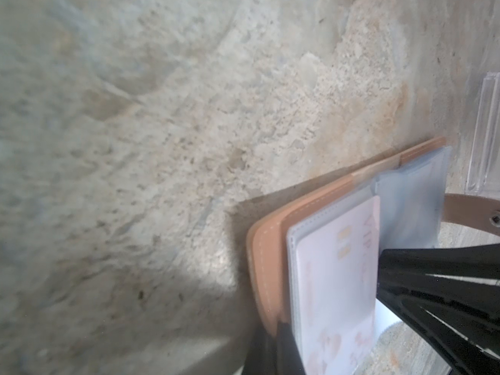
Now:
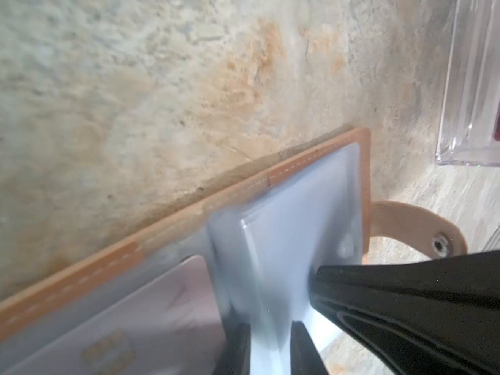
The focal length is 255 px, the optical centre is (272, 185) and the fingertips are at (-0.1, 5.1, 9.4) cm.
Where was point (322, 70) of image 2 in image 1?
[420, 114]
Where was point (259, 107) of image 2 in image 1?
[394, 129]
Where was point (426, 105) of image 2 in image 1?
[462, 151]
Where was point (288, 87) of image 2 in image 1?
[406, 121]
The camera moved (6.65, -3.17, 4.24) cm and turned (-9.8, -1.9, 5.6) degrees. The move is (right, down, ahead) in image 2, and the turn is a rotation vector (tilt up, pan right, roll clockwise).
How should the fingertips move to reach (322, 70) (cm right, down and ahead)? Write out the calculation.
In image 1: (420, 114)
Lens distortion: small
Without the rotation = (420, 114) rotated by (9.8, 1.9, -5.6) degrees = (432, 46)
Shift in x = 432 - 322 = 110 px
Pixels from centre = 432 - 272 = 160 px
Depth = (focal length · move right - pixels from centre · move ahead) / shift = (255 · 6.65 - 160 · 4.24) / 110 = (1695.75 - 678.4) / 110 = 1017.35 / 110 = 9.2 cm
Right of the camera ≈ 1.8 cm
Down from the camera ≈ -3.9 cm
From the fingertips = (right, down, depth) - fingertips = (1.8, -3.9, 9.2) - (-0.1, 5.1, 9.4) = (1.9, -9.0, -0.2) cm
Between the fingers? no
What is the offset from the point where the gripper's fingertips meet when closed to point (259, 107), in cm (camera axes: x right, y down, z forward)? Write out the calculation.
In image 1: (394, 129)
Lens distortion: small
Without the rotation = (394, 129) rotated by (9.8, 1.9, -5.6) degrees = (403, 66)
Shift in x = 403 - 259 = 144 px
Pixels from centre = 403 - 272 = 131 px
Depth = (focal length · move right - pixels from centre · move ahead) / shift = (255 · 6.65 - 131 · 4.24) / 144 = (1695.75 - 555.44) / 144 = 1140.31 / 144 = 7.9 cm
Right of the camera = (x - centre x) · depth / focal length = (259 - 272) · 7.9 / 255 = -0.4 cm
Down from the camera = (y - centre y) · depth / focal length = (107 - 185) · 7.9 / 255 = -2.4 cm
From the fingertips = (right, down, depth) - fingertips = (-0.4, -2.4, 7.9) - (-0.1, 5.1, 9.4) = (-0.3, -7.5, -1.5) cm
Between the fingers? no
